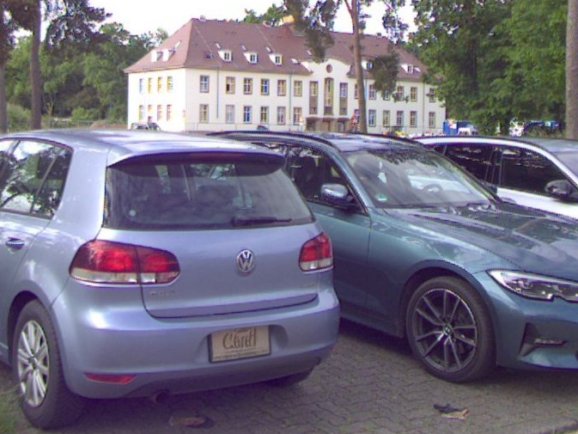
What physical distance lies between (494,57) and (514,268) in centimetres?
7724

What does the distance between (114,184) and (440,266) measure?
240cm

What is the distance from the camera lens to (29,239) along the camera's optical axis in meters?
4.20

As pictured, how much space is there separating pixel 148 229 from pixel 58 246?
0.47m

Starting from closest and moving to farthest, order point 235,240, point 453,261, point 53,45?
point 235,240, point 453,261, point 53,45

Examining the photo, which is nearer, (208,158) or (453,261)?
(208,158)

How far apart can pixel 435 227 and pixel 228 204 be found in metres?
1.68

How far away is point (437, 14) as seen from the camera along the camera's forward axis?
262 feet

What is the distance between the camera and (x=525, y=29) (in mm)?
52244

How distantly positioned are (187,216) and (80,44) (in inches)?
1869

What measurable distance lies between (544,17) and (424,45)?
24160 mm

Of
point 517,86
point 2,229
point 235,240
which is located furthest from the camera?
point 517,86

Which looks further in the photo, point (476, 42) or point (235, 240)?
point (476, 42)

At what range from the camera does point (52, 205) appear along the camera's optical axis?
164 inches

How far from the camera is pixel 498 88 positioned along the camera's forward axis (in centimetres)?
7479

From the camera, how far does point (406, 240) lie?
584cm

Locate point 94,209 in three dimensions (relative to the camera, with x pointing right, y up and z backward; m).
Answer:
(-0.94, 0.03, -3.98)

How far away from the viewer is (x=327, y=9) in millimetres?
63019

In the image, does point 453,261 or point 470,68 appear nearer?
point 453,261

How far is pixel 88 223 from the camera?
402 centimetres

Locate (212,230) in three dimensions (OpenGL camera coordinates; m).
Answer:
(-0.38, -0.06, -4.19)

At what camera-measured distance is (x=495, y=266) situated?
17.5 feet

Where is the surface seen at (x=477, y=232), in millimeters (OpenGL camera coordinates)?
(1170, -83, -5573)
